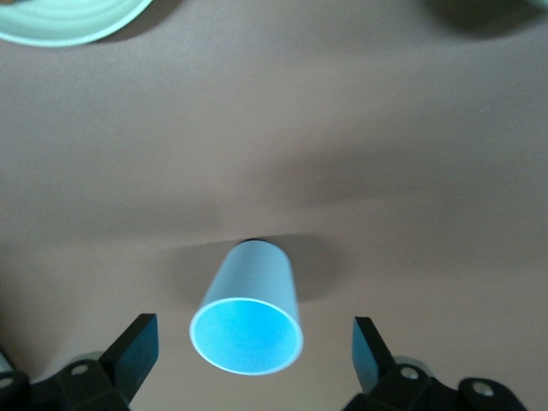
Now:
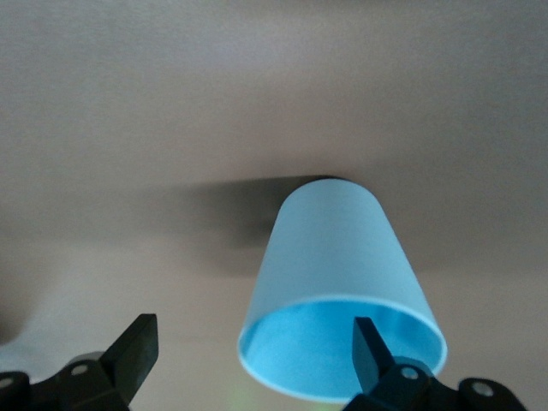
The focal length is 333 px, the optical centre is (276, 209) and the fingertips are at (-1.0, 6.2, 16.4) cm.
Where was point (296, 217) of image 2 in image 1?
[230, 263]
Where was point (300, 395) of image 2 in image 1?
[229, 368]
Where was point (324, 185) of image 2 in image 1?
[251, 244]
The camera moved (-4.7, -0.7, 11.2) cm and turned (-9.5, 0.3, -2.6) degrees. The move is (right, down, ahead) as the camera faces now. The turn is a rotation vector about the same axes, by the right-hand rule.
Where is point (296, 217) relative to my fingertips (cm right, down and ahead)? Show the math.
In image 1: (230, 263)
Lens distortion: small
Corrected for the turn = (230, 263) rotated by (9.5, -0.3, 2.6) degrees = (228, 205)
Disparity in x = 228 - 296 = -68 px
Pixels from centre = 228 - 276 = -48 px
Depth = (focal length * move right - pixels from centre * move ahead) / disparity = (333 * (-4.7) - (-48) * 11.2) / (-68) = (-1565.1 - (-537.6)) / (-68) = -1027.5 / (-68) = 15.1 cm
Right of the camera = (x - centre x) * depth / focal length = (296 - 276) * 15.1 / 333 = 0.9 cm
Down from the camera = (y - centre y) * depth / focal length = (217 - 209) * 15.1 / 333 = 0.4 cm
From the fingertips = (right, down, depth) - fingertips = (0.9, 0.4, 15.1) - (-1.0, 6.2, 16.4) = (1.9, -5.8, -1.3) cm
Would the fingertips close on that exact spot? no
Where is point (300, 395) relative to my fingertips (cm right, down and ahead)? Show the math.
In image 1: (229, 368)
Lens distortion: small
Corrected for the turn = (229, 368) rotated by (9.5, -0.3, 2.6) degrees = (225, 303)
Disparity in y = 303 - 395 = -92 px
Pixels from centre = 303 - 209 = 94 px
Depth = (focal length * move down - pixels from centre * move ahead) / disparity = (333 * (-0.7) - 94 * 11.2) / (-92) = (-233.1 - 1052.8) / (-92) = -1285.9 / (-92) = 14.0 cm
Right of the camera = (x - centre x) * depth / focal length = (300 - 276) * 14.0 / 333 = 1.0 cm
Down from the camera = (y - centre y) * depth / focal length = (395 - 209) * 14.0 / 333 = 7.8 cm
From the fingertips = (right, down, depth) - fingertips = (1.0, 7.8, 14.0) - (-1.0, 6.2, 16.4) = (2.0, 1.6, -2.4) cm
Would the fingertips close on that exact spot? maybe
